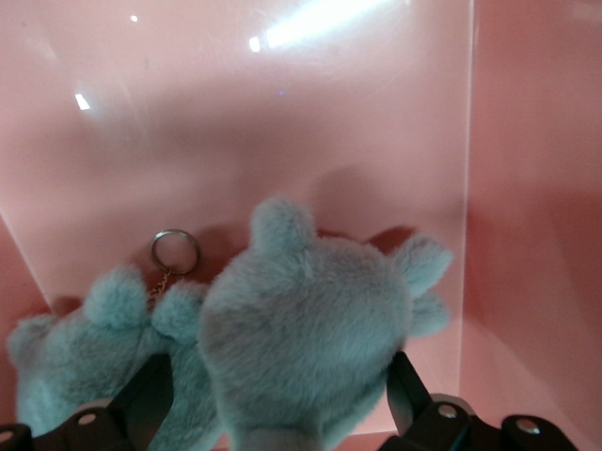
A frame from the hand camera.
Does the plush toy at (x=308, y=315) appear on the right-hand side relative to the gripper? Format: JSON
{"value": true}
